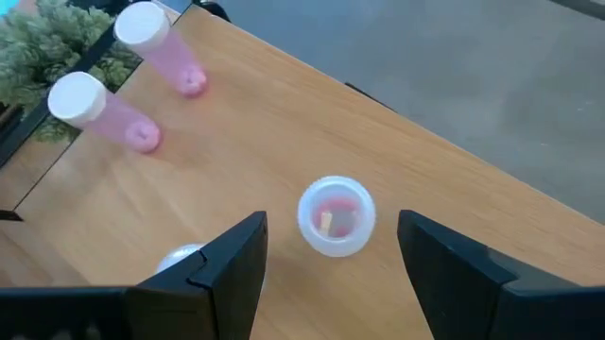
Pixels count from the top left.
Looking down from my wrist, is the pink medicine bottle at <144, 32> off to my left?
yes
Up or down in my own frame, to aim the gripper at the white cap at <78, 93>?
up
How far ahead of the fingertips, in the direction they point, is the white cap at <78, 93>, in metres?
0.059
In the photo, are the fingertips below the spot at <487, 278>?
no
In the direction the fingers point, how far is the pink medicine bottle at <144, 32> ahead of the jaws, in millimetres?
76
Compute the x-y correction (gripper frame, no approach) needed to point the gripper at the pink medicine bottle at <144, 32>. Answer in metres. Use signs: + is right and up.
[-0.096, 0.067]
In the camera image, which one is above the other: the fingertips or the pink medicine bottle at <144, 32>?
the pink medicine bottle at <144, 32>
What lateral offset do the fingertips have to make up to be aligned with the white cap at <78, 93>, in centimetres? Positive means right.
-12.5
